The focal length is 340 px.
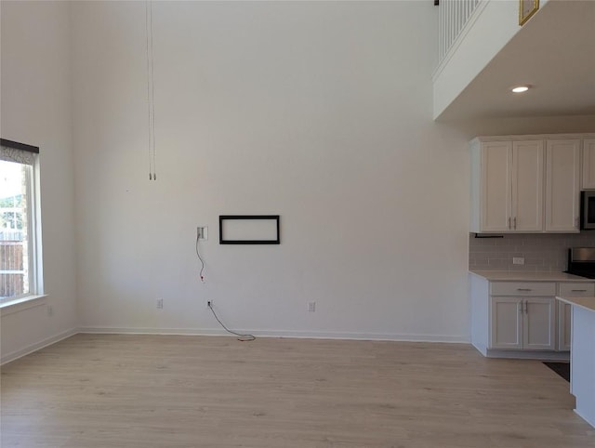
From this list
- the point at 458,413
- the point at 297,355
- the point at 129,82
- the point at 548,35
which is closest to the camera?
the point at 548,35

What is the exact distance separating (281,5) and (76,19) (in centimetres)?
270

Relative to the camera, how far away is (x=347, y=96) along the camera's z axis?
4.18 meters

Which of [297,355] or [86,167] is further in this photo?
[86,167]

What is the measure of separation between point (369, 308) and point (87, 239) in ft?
12.5

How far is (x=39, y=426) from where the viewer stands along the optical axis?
2.50 m

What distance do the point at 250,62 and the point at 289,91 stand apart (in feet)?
2.03

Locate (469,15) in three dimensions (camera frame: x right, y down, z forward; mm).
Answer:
(1453, -1759, 2877)

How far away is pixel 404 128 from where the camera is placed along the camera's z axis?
13.5 ft

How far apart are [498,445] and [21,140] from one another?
17.1 feet

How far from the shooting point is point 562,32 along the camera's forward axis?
2088 mm

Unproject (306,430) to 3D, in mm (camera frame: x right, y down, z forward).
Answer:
(62, 1458, 2406)

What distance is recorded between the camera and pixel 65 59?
4.42 m

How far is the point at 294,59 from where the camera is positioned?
423 centimetres

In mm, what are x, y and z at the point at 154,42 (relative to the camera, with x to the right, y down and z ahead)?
(-1829, -2329, 4375)

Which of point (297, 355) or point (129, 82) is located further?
point (129, 82)

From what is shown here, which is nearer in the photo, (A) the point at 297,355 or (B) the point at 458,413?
(B) the point at 458,413

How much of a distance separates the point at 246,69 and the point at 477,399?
14.0 ft

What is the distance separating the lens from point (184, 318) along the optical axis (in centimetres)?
445

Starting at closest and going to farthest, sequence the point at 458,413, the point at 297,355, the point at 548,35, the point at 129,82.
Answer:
1. the point at 548,35
2. the point at 458,413
3. the point at 297,355
4. the point at 129,82

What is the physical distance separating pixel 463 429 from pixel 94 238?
4610 millimetres

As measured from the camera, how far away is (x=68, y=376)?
3258 mm

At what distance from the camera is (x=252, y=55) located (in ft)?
14.0
